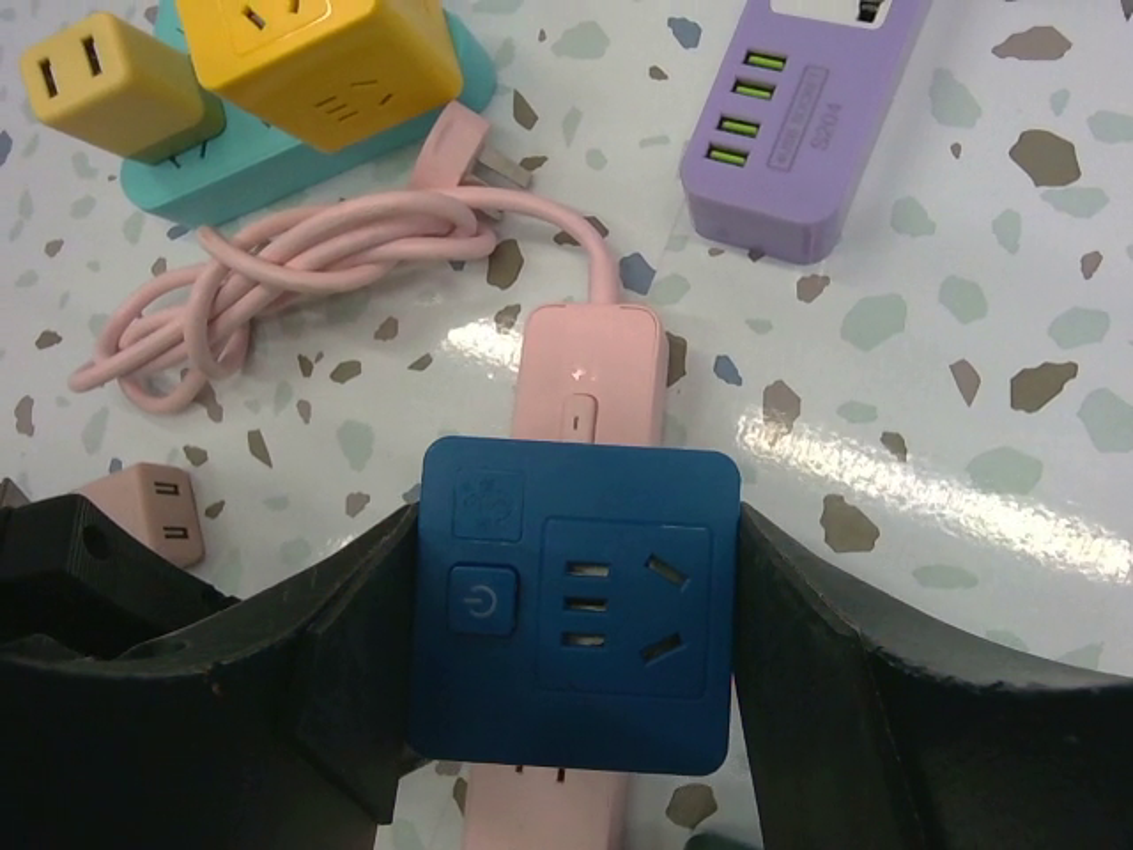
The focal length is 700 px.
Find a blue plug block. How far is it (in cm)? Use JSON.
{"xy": [572, 627], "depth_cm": 12.2}
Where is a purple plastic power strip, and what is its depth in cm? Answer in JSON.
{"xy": [804, 89], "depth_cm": 20.3}
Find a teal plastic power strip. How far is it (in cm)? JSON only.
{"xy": [254, 163], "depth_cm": 25.7}
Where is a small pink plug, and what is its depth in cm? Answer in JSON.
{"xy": [147, 496], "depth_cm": 25.7}
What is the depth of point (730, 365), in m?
0.228
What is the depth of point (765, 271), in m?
0.229
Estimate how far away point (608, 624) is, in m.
0.122
